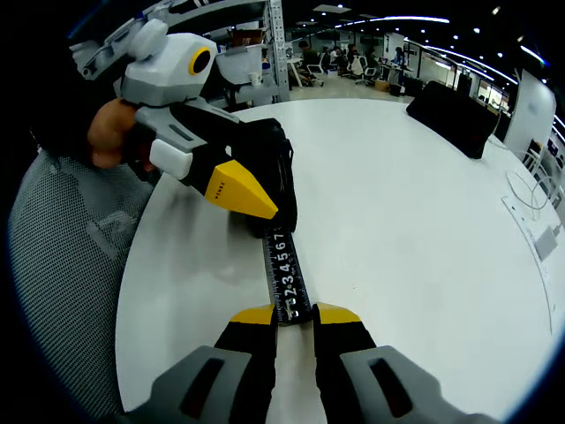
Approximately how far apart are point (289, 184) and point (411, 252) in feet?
0.403

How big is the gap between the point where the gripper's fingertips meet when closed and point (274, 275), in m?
0.026

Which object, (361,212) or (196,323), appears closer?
(196,323)

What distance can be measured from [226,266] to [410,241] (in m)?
0.166

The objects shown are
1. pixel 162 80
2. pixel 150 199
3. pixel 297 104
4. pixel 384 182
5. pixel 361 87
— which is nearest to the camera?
pixel 162 80

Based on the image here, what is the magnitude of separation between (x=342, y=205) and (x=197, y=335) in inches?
6.91

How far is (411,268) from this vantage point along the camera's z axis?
13.0cm

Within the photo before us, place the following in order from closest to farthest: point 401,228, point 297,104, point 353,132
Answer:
point 401,228, point 353,132, point 297,104

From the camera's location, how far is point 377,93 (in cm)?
309.5

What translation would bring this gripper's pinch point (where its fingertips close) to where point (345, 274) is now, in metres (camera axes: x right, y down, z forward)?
(0.040, -0.018, 0.011)

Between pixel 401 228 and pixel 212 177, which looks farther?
pixel 401 228

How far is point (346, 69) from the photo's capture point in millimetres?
3636

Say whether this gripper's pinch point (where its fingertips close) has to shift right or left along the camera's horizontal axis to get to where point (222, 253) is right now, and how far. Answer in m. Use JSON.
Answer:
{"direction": "left", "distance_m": 0.064}

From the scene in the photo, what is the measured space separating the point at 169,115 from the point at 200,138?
40 millimetres

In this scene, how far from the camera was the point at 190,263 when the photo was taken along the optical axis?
0.502 ft

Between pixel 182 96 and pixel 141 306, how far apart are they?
0.684 feet

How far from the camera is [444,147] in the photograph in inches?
10.21

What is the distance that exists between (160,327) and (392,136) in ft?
1.360

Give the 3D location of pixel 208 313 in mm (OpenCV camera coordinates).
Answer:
(-63, 75, 123)

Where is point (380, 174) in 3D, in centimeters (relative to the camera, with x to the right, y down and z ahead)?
(11.2, -5.3, 21.0)

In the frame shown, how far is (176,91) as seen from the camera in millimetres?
119

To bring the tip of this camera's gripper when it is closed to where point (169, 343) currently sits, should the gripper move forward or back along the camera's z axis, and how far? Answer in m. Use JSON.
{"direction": "back", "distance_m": 0.022}

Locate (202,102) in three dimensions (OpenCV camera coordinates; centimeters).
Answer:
(-10.0, -13.2, 16.9)

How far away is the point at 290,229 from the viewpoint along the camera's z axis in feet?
0.513

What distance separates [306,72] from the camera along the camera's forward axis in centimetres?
361.7

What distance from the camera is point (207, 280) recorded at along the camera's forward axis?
141 millimetres
